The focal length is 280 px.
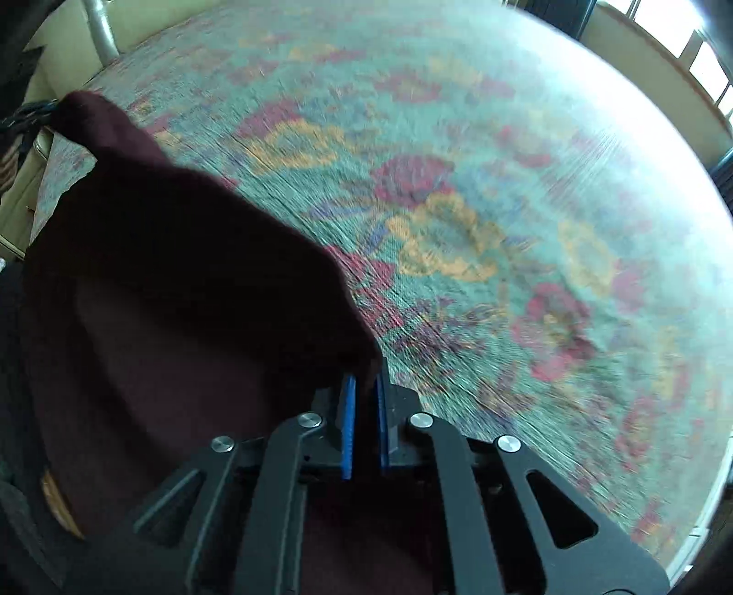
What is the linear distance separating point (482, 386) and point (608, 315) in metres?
0.143

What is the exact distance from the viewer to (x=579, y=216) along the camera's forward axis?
21.5 cm

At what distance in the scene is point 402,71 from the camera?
289 millimetres

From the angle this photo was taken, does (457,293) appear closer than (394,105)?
Yes

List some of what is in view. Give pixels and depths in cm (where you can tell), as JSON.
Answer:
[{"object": "bed spread", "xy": [504, 229], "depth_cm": 20.4}, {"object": "maroon cloth", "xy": [183, 274]}]

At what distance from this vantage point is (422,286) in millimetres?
185

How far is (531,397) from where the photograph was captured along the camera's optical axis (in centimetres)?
16.1

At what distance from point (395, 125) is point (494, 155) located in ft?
0.340

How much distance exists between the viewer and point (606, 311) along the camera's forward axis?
0.181 m

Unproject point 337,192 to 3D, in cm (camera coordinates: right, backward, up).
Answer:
(-2.2, -21.2, 8.6)

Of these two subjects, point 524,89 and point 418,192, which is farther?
point 524,89

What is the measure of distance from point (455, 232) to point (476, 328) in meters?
0.073

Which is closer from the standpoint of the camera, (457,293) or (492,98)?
(457,293)

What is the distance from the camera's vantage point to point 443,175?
0.726 ft

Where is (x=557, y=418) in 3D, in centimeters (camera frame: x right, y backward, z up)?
(13.6, -15.5, -8.2)

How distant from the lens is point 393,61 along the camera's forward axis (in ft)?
0.990

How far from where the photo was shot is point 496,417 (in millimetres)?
157

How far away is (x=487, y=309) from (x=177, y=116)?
45.5 cm
